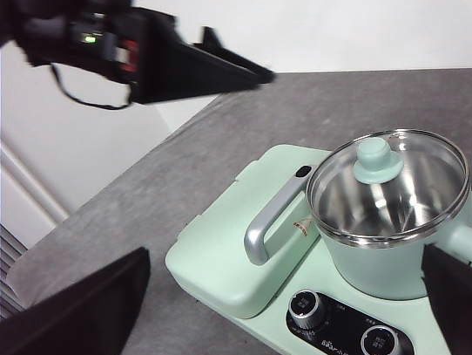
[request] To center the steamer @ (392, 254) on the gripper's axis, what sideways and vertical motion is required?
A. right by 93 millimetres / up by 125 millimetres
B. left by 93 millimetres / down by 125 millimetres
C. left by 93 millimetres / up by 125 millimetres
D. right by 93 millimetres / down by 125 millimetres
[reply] D.
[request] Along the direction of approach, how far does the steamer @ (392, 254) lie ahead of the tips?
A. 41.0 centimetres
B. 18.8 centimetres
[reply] B.
